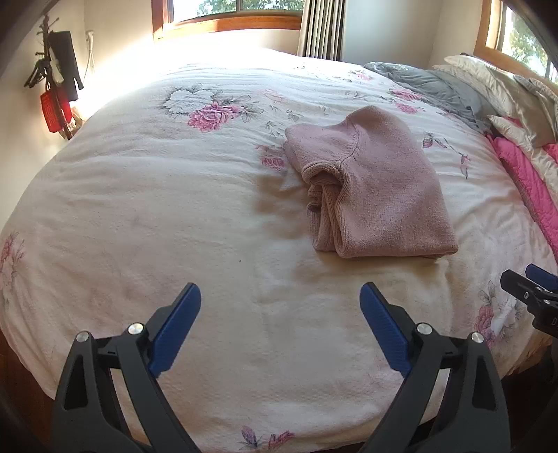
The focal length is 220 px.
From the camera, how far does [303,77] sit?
0.613 m

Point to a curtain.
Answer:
(322, 27)

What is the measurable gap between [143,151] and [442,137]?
27.69 inches

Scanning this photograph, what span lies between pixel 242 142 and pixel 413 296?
34.2 cm

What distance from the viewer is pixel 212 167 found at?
0.279 meters

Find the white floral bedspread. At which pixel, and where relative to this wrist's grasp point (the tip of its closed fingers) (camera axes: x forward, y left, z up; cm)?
(174, 227), offset (8.7, 11.8, 3.7)

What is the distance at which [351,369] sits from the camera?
17.6 cm

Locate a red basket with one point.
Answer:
[51,104]

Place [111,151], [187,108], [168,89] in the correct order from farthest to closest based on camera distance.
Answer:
1. [168,89]
2. [187,108]
3. [111,151]

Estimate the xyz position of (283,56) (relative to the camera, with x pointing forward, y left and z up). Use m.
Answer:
(0.895, -0.014, 0.943)

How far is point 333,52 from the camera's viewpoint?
1.284 m

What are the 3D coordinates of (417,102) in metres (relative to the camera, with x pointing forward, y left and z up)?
(0.589, -0.525, 0.487)

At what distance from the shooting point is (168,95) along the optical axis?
42.8cm

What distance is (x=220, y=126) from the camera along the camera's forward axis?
0.353m

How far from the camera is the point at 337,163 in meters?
0.251

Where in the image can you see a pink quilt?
(530, 184)

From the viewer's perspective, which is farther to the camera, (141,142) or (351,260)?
(141,142)

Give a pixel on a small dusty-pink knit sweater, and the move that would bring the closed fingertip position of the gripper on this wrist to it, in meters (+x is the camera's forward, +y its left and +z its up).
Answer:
(377, 188), offset (0.126, -0.126, 0.088)

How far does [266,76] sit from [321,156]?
0.486 metres

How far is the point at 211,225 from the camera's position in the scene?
229 millimetres

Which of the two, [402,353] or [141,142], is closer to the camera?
[402,353]

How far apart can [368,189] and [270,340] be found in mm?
212
